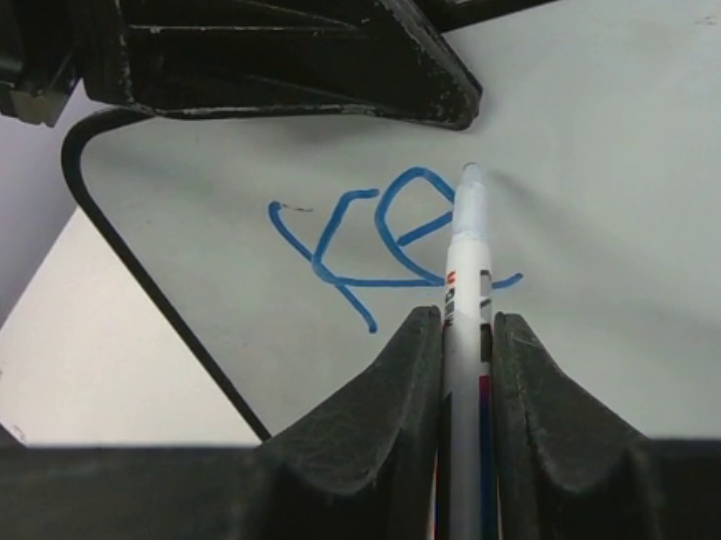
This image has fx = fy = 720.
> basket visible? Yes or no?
No.
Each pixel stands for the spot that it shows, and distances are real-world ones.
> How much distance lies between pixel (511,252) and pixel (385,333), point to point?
5.8 centimetres.
